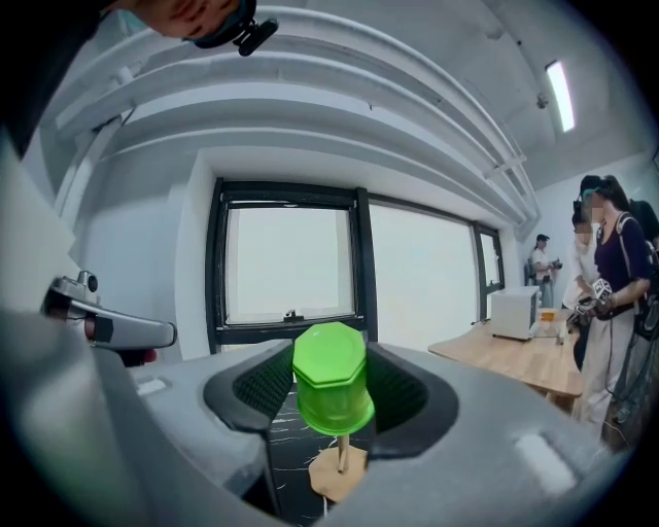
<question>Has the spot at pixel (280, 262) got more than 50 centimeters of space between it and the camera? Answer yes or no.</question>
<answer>yes</answer>
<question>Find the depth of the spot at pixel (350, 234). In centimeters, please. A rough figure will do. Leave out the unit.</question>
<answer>101</answer>
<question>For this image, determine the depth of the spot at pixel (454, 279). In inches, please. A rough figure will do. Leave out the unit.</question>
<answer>54</answer>
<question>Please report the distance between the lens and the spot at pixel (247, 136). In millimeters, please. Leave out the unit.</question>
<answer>565</answer>
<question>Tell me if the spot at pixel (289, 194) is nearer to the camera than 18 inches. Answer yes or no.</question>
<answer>no</answer>
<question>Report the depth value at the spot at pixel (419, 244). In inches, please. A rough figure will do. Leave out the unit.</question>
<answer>49</answer>
